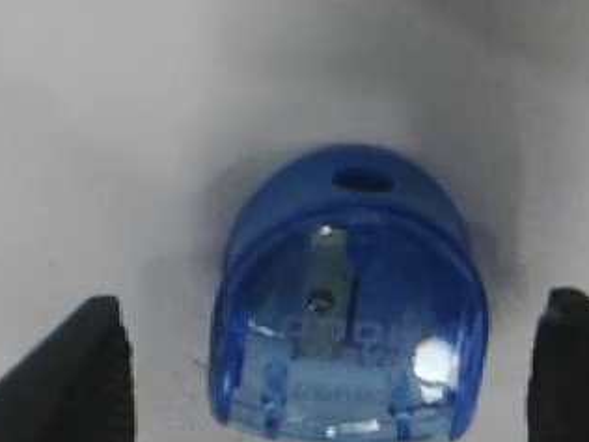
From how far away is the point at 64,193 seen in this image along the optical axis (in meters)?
0.131

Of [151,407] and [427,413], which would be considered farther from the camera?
[151,407]

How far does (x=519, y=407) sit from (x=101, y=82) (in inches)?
3.18

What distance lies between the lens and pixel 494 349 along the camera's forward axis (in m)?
0.141

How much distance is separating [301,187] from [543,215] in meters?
0.037

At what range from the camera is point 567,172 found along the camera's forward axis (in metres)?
0.128

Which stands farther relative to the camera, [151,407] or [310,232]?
[151,407]

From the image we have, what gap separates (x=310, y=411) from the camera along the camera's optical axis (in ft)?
0.421

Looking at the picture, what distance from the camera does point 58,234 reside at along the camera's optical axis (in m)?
0.134

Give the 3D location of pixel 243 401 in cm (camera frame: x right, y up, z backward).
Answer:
(-0.7, -2.4, -12.8)

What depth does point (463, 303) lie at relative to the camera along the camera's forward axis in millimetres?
120

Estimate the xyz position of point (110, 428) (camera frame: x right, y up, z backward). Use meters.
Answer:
(-0.021, -0.024, -0.110)

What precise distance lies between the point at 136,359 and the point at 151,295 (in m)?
0.012

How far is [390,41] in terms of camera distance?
0.120 m

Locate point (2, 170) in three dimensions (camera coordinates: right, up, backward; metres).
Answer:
(-0.041, 0.007, -0.130)

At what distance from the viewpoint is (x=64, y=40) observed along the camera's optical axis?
0.121m

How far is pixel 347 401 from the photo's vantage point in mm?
127

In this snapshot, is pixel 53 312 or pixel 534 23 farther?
pixel 53 312

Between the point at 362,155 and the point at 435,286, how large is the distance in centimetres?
2.1
